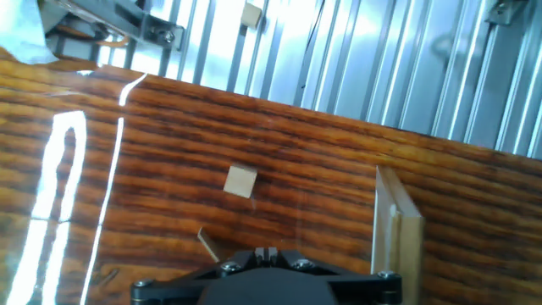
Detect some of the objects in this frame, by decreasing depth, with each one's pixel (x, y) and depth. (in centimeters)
- wooden board: [166, 160], 44.7 cm
- small wooden cube: [251, 15], 42.3 cm
- small wooden cube: [240, 180], 41.8 cm

